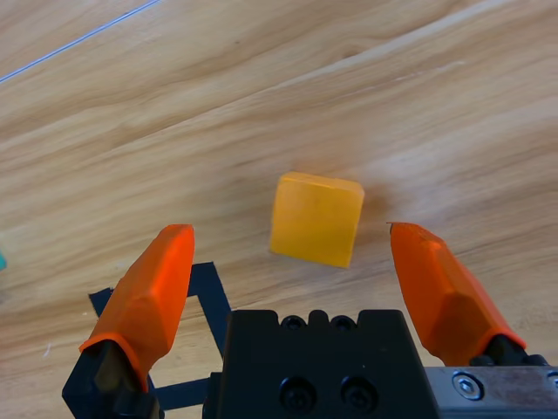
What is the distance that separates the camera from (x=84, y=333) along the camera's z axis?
255mm

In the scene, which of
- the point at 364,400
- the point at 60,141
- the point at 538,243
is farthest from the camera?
the point at 60,141

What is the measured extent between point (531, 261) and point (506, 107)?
8.4 cm

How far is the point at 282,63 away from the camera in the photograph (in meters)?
0.18

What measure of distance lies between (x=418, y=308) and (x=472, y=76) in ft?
0.41

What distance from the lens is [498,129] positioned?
174mm

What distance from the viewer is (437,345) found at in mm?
108

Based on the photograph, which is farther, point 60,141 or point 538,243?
point 60,141

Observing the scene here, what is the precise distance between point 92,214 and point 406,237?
201 millimetres

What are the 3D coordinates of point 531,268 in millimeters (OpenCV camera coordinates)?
(140, 28, 187)

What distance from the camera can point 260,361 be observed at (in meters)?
0.07

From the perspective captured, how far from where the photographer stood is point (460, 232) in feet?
0.62

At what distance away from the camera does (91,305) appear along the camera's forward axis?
9.73 inches

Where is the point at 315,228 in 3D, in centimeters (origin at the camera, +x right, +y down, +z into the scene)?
(1.7, 0.5, 16.3)

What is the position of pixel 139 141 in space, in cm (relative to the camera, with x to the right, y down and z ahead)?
(-8.7, -4.6, 21.1)

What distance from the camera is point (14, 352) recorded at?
0.891 ft

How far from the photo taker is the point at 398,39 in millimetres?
173

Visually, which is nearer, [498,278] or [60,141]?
[498,278]

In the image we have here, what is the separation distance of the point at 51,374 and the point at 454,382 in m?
0.31

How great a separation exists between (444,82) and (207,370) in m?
0.23

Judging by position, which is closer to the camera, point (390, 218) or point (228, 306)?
point (390, 218)

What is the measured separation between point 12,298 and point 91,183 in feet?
0.40

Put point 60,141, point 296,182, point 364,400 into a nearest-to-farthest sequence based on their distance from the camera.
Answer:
point 364,400, point 296,182, point 60,141
